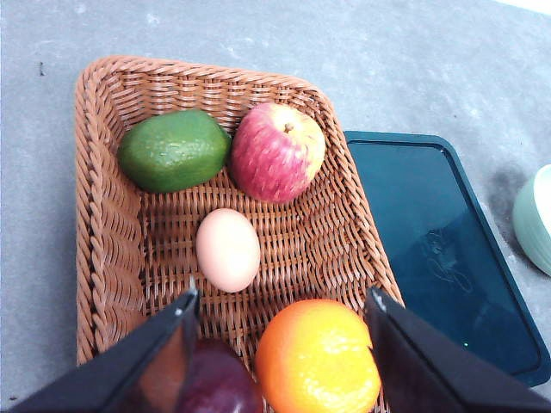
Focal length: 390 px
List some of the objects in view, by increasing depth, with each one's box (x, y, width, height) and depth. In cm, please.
dark purple fruit: [177, 339, 86, 74], 19.9 cm
orange fruit: [255, 299, 126, 114], 22.4 cm
egg: [195, 208, 65, 85], 26.2 cm
brown wicker basket: [76, 56, 324, 312], 26.4 cm
green avocado: [117, 109, 114, 84], 26.5 cm
red apple: [230, 103, 95, 100], 27.5 cm
dark teal tray: [345, 132, 206, 254], 38.3 cm

